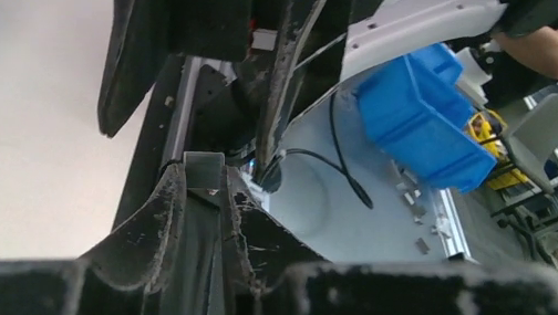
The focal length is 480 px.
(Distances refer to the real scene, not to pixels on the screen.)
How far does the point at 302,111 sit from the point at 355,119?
0.644m

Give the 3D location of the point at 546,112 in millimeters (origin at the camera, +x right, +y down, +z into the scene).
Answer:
(1781, -316, 3470)

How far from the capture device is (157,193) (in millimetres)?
117

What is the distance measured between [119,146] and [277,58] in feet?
1.008

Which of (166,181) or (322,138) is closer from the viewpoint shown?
(166,181)

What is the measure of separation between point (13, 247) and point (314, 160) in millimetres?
422

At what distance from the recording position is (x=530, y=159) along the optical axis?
3.453 meters

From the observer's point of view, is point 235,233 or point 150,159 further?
point 150,159

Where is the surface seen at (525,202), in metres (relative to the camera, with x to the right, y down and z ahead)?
(1.918, 0.345, 4.098)

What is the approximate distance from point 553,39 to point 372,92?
0.514m

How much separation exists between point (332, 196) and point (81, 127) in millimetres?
354

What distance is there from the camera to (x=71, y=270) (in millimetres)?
34

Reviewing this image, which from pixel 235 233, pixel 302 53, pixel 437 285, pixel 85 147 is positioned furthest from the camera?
pixel 85 147

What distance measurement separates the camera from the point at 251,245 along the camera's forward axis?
8.6cm

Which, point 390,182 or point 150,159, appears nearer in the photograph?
point 150,159

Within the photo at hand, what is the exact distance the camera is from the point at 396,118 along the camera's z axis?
0.791m

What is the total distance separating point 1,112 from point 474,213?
364.6 centimetres

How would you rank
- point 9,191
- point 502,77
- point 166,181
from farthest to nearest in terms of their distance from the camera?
point 502,77 → point 9,191 → point 166,181

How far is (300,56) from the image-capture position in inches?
7.36

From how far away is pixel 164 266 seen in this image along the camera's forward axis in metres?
0.074

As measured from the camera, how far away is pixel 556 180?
13.101 feet

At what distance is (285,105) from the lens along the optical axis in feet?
0.567

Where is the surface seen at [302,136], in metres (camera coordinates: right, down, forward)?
(0.031, -0.030, 0.676)
